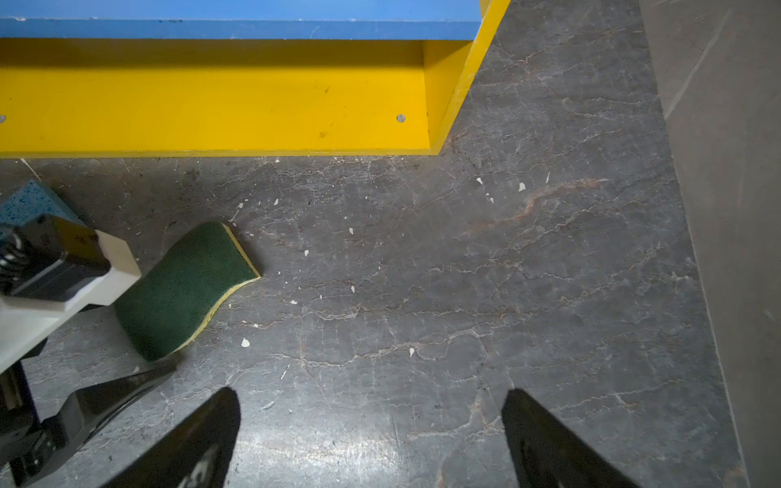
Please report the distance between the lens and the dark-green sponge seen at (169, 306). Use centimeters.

25.2

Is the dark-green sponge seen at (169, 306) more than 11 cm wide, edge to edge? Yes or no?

No.

